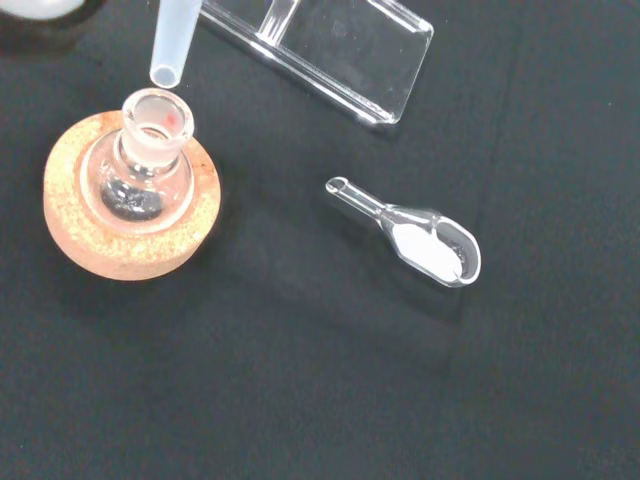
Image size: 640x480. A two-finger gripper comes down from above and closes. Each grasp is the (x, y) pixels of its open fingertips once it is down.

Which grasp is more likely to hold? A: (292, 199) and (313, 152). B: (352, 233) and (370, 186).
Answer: B

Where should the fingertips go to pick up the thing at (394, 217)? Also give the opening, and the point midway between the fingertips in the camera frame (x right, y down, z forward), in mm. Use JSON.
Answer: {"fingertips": [[399, 193], [471, 298]], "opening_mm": 78, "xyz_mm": [69, 3, 376]}

